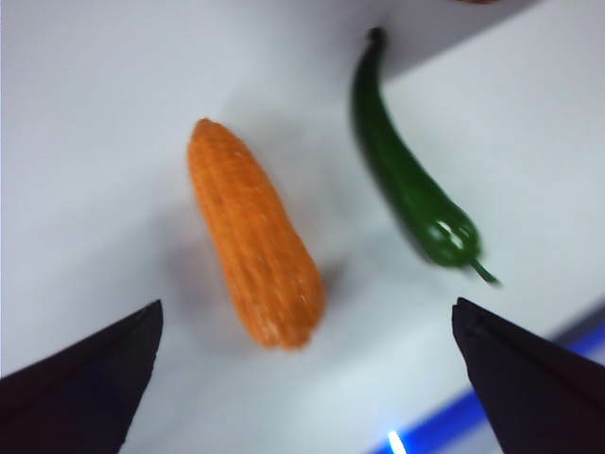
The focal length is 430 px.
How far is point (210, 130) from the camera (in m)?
0.24
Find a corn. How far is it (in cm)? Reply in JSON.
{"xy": [256, 246], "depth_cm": 20.7}
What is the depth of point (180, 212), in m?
0.27
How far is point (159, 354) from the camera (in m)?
0.25
